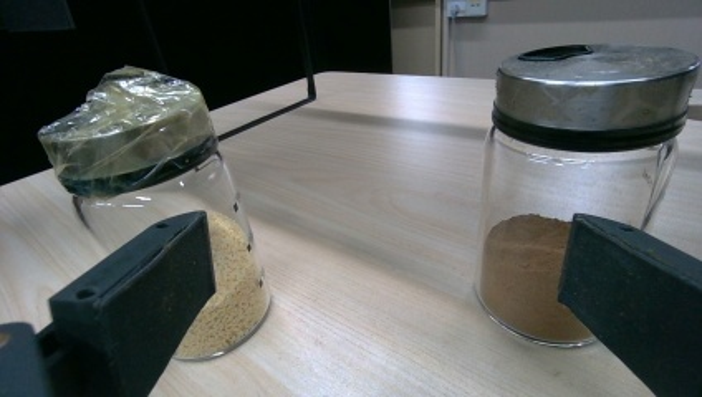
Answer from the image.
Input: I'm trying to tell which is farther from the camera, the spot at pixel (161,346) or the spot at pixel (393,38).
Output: The spot at pixel (393,38).
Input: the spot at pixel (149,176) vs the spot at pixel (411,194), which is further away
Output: The spot at pixel (411,194).
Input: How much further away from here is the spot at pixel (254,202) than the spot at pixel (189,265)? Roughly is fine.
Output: About 20 cm.
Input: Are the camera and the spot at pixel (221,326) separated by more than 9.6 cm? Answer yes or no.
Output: Yes.
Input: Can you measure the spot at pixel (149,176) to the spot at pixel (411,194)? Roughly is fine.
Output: About 18 cm.
